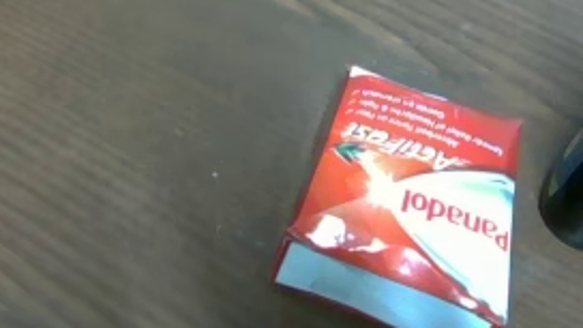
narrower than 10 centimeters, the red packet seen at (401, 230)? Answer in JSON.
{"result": true}

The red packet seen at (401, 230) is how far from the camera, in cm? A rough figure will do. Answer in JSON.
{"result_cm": 22}

